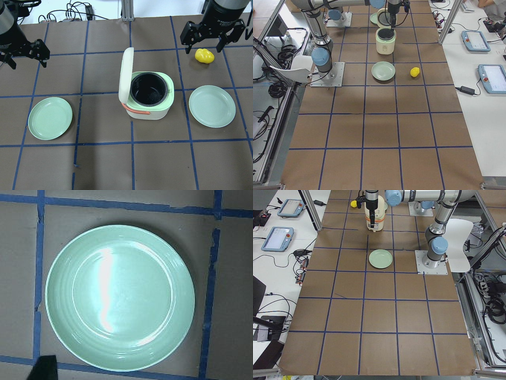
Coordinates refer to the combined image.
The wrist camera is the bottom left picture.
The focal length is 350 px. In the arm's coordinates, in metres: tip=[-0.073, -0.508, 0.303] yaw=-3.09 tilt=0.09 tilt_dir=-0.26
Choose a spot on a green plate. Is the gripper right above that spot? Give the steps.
Green plate: at (119, 297)
Where the gripper would land: (164, 260)
Gap right in the picture ≈ -0.064 m
Gap up in the picture ≈ -0.054 m
Picture right, in the arm's axes = (cos(yaw), sin(yaw)) = (cos(-3.09), sin(-3.09)) = (-0.999, -0.052)
Picture up, in the arm's axes = (-sin(yaw), cos(yaw)) = (0.052, -0.999)
Move = gap right · picture right + gap up · picture up = -0.064 · (-0.999, -0.052) + (-0.054) · (0.052, -0.999) = (0.061, 0.057) m
Target = tip + move = (-0.073, -0.508) + (0.061, 0.057) = (-0.012, -0.451) m
Length of the move = √(0.061² + 0.057²) = 0.083 m
Lined up (within 0.02 m)? 0.083 ≥ 0.02, so no
